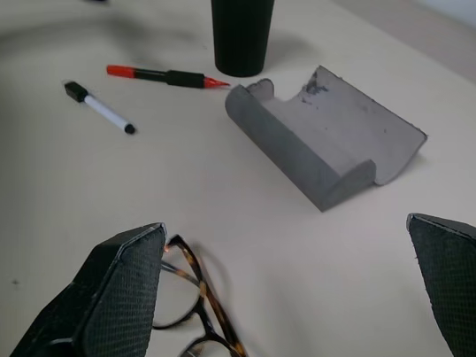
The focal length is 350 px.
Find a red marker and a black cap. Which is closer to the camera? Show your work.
Red marker: at (180, 79), depth ≈ 37.9 cm
Black cap: at (76, 92), depth ≈ 33.7 cm
Compare the depths: 33.7 < 37.9
Closer: black cap
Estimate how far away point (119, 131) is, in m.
0.322
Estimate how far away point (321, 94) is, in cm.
36.9
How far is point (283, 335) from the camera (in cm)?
19.9
